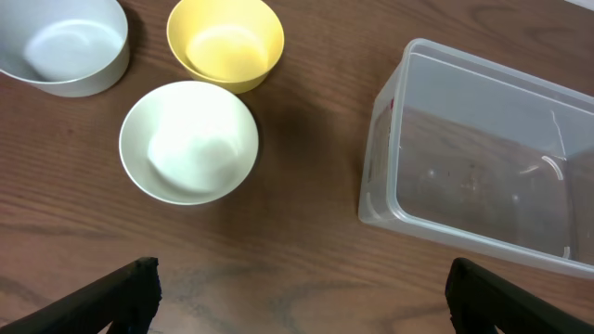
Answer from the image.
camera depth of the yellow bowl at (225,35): 36.1 cm
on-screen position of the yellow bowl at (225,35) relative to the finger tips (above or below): above
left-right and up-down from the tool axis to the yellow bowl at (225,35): left: 8.8 cm, up: 5.6 cm
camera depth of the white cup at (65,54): 31.5 cm
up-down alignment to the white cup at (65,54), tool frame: up: 4.1 cm
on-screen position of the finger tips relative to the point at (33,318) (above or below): above
